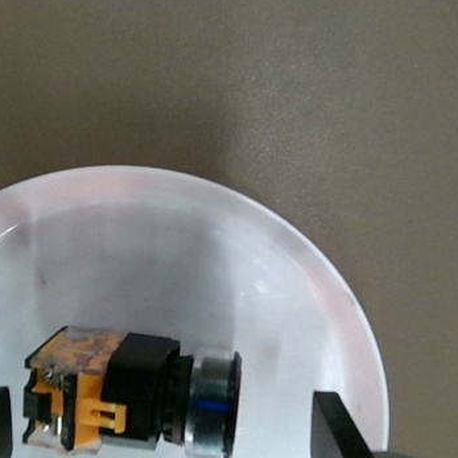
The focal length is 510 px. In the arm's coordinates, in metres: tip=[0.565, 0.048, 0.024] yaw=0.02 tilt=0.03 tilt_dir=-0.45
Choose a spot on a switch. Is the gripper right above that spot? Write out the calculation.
Switch: pixel (132, 397)
Where the gripper would land: (166, 403)
Offset right in the picture ~ -0.010 m
Offset up in the picture ~ 0.005 m
Picture right, in the arm's axes = (cos(yaw), sin(yaw)) = (cos(0.02), sin(0.02)) = (1.000, 0.020)
Picture up, in the arm's axes = (-sin(yaw), cos(yaw)) = (-0.020, 1.000)
Move = offset right * picture right + offset up * picture up = -0.010 * (1.000, 0.020) + 0.005 * (-0.020, 1.000) = (-0.010, 0.005) m
New position = tip + move = (0.565, 0.048) + (-0.010, 0.005) = (0.555, 0.053) m
Length of the move = sqrt((-0.010)**2 + 0.005**2) = 0.011 m
Lined up (within 0.02 m)? 0.011 < 0.02, so yes
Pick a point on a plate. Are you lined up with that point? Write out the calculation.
Plate: pixel (145, 242)
Where the gripper would land: (166, 403)
Offset right in the picture ~ -0.007 m
Offset up in the picture ~ 0.048 m
Picture right, in the arm's axes = (cos(yaw), sin(yaw)) = (cos(0.02), sin(0.02)) = (1.000, 0.020)
Picture up, in the arm's axes = (-sin(yaw), cos(yaw)) = (-0.020, 1.000)
Move = offset right * picture right + offset up * picture up = -0.007 * (1.000, 0.020) + 0.048 * (-0.020, 1.000) = (-0.008, 0.048) m
New position = tip + move = (0.565, 0.048) + (-0.008, 0.048) = (0.557, 0.096) m
Length of the move = sqrt((-0.008)**2 + 0.048**2) = 0.049 m
Lined up (within 0.02 m)? 0.049 >= 0.02, so no
